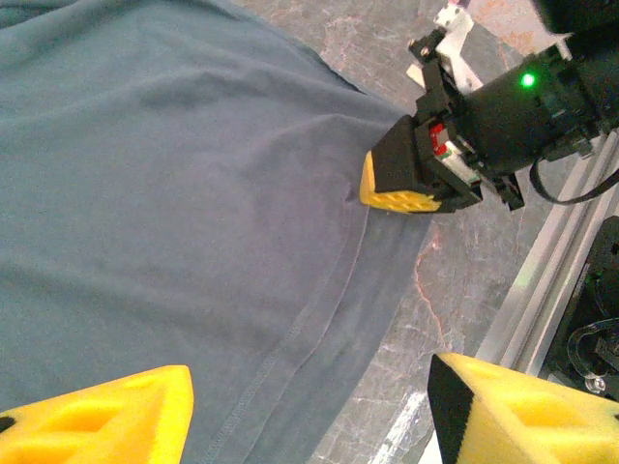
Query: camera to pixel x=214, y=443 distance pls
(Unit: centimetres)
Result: 23.2 cm
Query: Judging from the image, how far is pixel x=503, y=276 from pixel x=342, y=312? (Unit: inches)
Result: 6.2 in
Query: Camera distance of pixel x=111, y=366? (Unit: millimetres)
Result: 236 mm
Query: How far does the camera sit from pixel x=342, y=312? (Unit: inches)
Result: 11.3 in
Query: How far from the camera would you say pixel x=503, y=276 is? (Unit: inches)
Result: 13.2 in
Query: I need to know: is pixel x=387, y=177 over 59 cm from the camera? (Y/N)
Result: N
